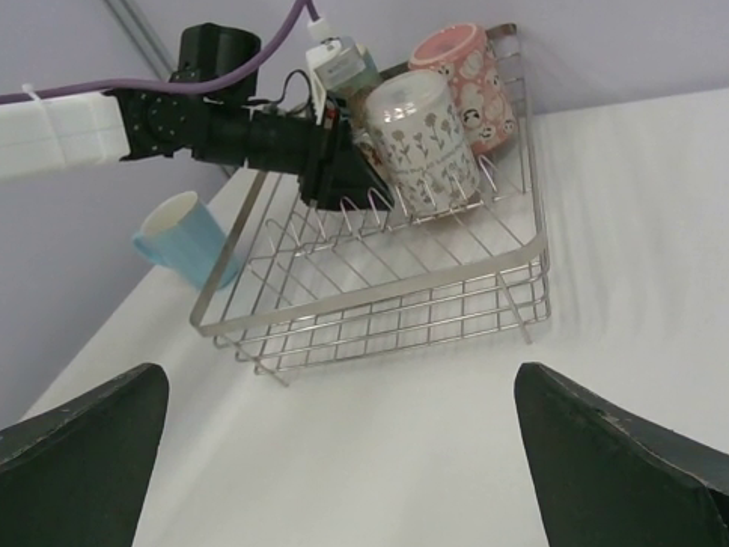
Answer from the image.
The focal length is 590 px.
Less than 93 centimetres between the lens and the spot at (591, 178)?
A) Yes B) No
A
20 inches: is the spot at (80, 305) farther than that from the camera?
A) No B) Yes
B
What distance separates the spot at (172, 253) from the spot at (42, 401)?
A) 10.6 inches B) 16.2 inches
A
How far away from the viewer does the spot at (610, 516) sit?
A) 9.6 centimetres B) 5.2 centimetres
A
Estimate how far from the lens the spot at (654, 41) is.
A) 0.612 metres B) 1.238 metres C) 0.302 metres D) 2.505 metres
A
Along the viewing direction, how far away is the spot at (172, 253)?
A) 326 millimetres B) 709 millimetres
B
